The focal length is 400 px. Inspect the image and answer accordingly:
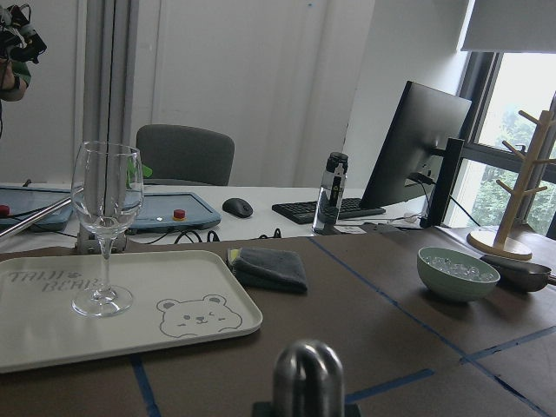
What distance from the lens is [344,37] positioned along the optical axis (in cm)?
235.4

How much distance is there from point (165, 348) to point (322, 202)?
778mm

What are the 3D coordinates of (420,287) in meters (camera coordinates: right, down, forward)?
(0.250, 0.135, 0.710)

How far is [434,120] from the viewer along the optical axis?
3.579ft

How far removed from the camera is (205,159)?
6.350 ft

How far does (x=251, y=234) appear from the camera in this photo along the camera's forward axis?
3.588 ft

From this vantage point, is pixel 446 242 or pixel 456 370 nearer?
pixel 456 370

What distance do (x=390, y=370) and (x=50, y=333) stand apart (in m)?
0.386

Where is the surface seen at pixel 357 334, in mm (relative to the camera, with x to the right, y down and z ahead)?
(106, 165, 541)

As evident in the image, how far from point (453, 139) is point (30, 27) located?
1.181 metres

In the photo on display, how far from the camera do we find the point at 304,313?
56.8cm

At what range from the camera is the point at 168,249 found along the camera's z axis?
0.686m

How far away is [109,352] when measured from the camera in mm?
416

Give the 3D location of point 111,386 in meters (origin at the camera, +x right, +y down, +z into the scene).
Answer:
(-0.159, 0.167, 0.384)

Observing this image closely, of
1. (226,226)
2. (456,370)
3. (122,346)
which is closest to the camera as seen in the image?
(122,346)

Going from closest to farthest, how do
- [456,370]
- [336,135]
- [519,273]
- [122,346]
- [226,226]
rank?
1. [122,346]
2. [456,370]
3. [519,273]
4. [226,226]
5. [336,135]

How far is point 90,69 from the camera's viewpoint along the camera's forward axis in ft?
1.780

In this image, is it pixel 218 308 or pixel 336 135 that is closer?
pixel 218 308

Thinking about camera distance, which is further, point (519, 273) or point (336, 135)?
point (336, 135)

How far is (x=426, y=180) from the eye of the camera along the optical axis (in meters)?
1.204

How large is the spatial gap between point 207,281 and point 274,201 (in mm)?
860

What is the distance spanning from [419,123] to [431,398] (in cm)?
73.8

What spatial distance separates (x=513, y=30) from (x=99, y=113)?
2.467 metres
